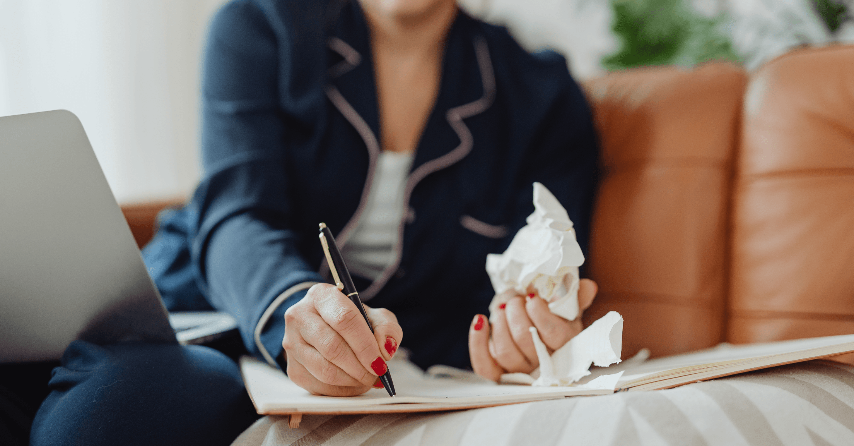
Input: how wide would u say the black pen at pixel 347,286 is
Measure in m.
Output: 0.011m.
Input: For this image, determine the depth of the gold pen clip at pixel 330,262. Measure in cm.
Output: 44.7cm.
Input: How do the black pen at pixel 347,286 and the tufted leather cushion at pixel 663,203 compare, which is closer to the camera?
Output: The black pen.
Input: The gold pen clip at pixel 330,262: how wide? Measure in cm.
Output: 0.4cm.
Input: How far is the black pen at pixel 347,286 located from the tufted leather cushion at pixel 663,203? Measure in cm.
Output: 45.7cm.
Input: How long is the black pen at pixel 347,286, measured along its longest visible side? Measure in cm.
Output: 13.4cm.
